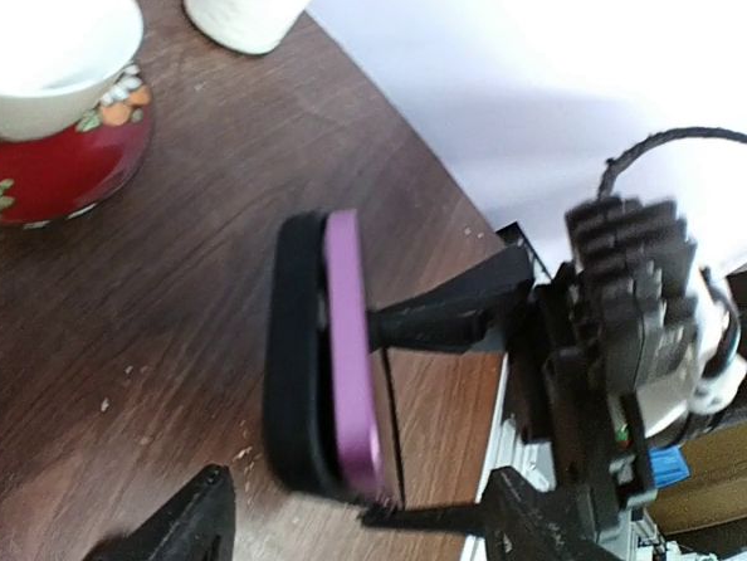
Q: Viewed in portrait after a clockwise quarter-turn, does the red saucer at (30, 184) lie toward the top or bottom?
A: top
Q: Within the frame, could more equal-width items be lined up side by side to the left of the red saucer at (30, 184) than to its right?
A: no
